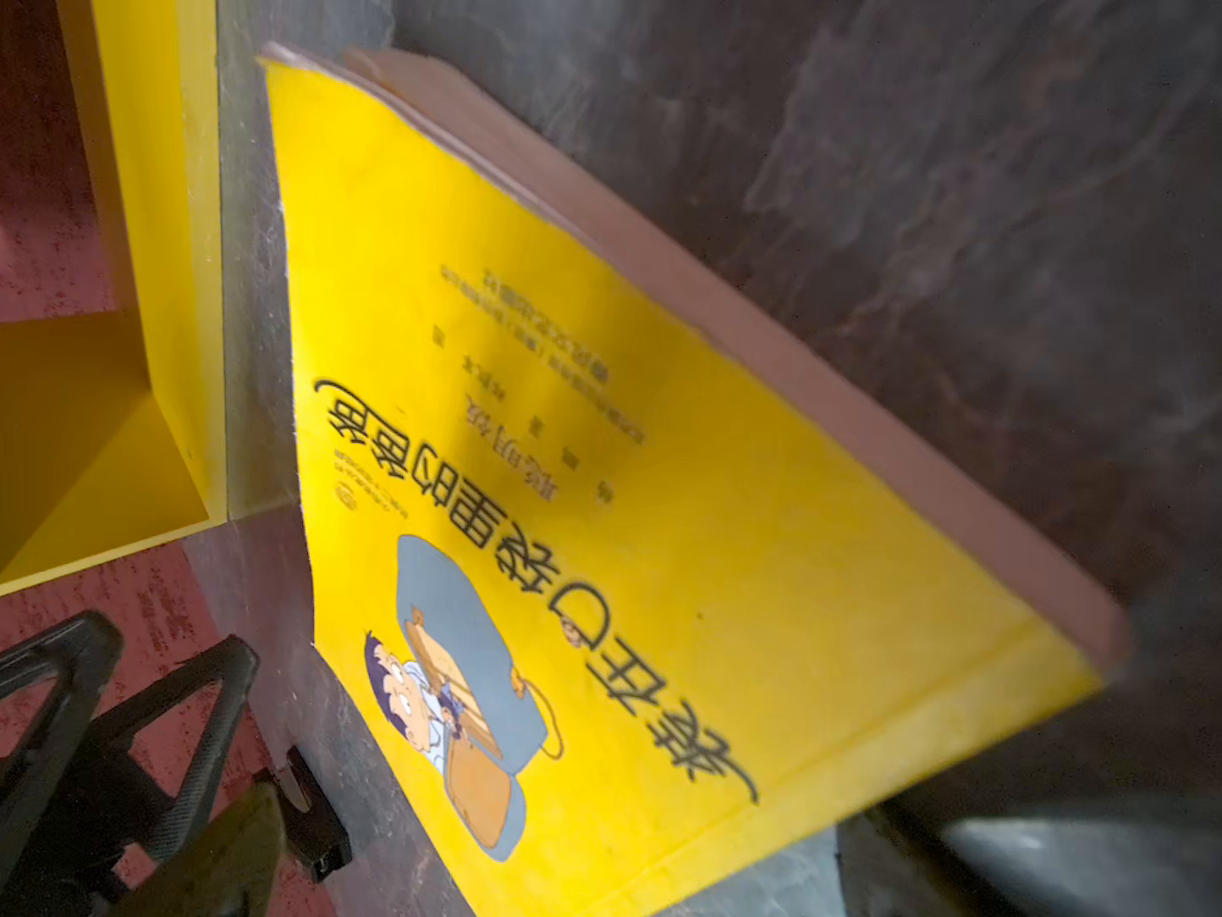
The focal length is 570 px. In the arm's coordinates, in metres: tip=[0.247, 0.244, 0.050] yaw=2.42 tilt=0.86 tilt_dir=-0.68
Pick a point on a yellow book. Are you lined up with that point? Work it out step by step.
Yellow book: at (676, 608)
Spot straight below the gripper: (638, 737)
Gap right in the image ≈ 0.003 m
Gap up in the image ≈ 0.031 m
Image right, in the arm's axes = (cos(yaw), sin(yaw)) = (cos(2.42), sin(2.42)) = (-0.751, 0.661)
Image up, in the arm's axes = (-sin(yaw), cos(yaw)) = (-0.661, -0.751)
Move = gap right × image right + gap up × image up = 0.003 × (-0.751, 0.661) + 0.031 × (-0.661, -0.751) = (-0.023, -0.021) m
Goal = tip + move = (0.247, 0.244) + (-0.023, -0.021) = (0.224, 0.223) m
Distance to move = √((-0.023)² + (-0.021)²) = 0.031 m
Lined up (within 0.02 m)? 0.031 ≥ 0.02, so no
